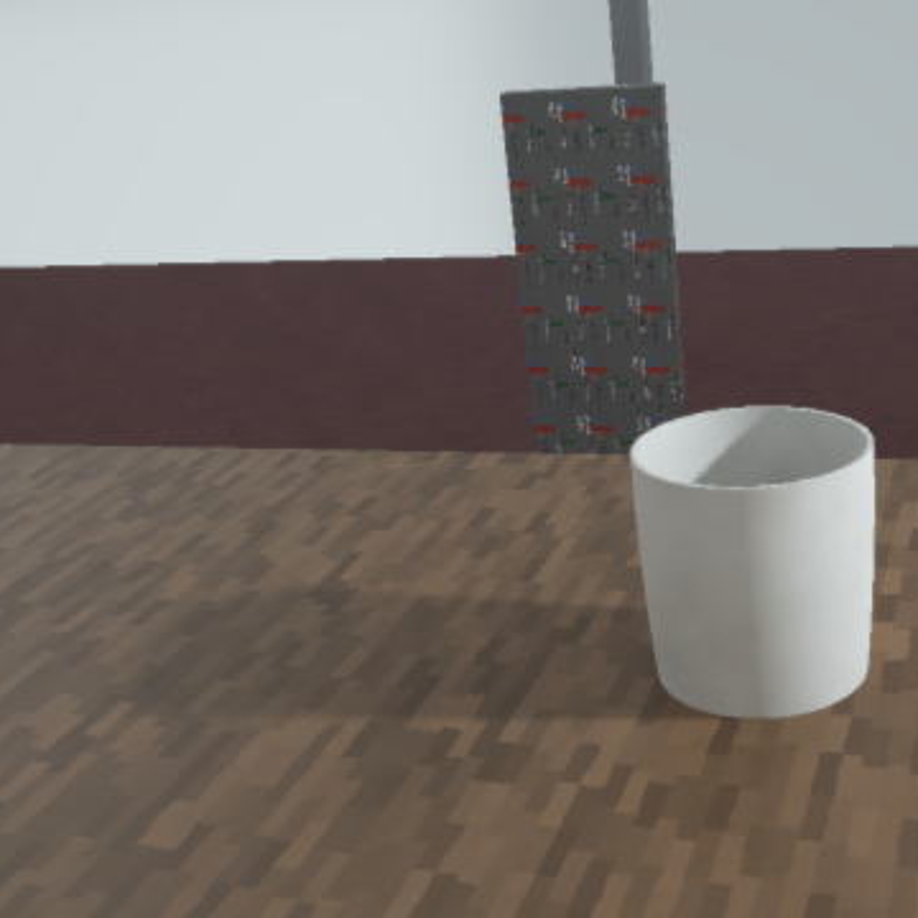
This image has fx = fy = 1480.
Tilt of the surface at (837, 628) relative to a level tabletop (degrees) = 86
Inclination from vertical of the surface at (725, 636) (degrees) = 3
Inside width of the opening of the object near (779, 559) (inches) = 4
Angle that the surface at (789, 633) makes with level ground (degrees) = 87
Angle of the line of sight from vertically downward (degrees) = 71
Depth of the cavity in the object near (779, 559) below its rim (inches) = 4
